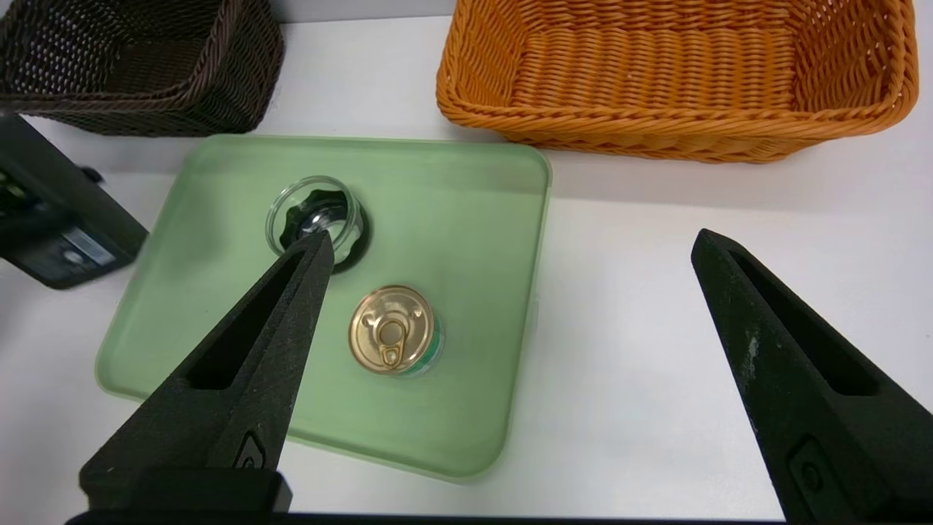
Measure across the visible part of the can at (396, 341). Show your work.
Actual size ≈ 6.5 cm
Edge pixels: (396, 285), (396, 375)
Size in the image = 375 - 285 = 90 px
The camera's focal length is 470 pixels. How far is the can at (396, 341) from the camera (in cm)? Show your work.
Depth = focal length · actual size / size in the image = 470 · 6.5 / 90 = 33.9 cm
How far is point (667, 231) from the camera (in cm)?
36.1
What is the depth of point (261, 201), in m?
0.458
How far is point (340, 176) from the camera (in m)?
0.448
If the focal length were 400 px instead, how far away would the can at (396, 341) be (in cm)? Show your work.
Depth = focal length · actual size / size in the image = 400 · 6.5 / 90 = 28.9 cm
